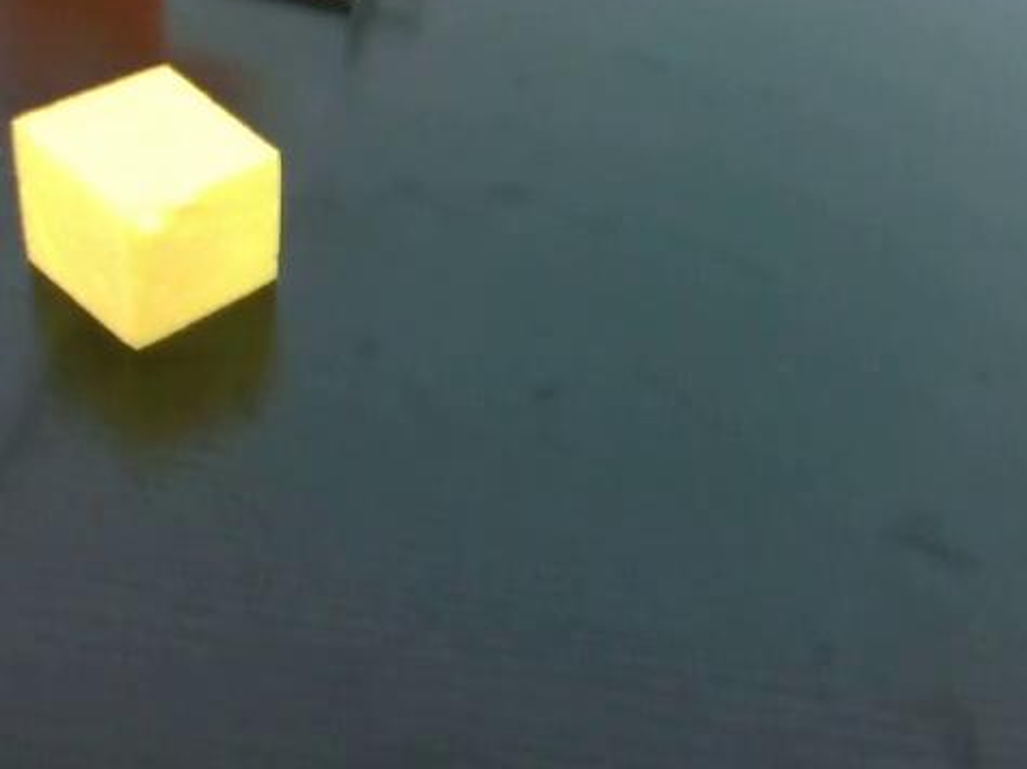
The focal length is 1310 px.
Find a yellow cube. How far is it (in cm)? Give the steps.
Position in the image: (145, 186)
Edges: (110, 85), (195, 321)
Size in the image = √((195 − 110)² + (321 − 85)²) = 251 px
True size ≈ 5.0 cm
Depth = focal length × true size / size in the image = 1310 × 5.0 / 251 = 26.1 cm
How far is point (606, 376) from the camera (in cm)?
28.7
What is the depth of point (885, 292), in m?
0.331
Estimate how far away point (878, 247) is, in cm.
34.4
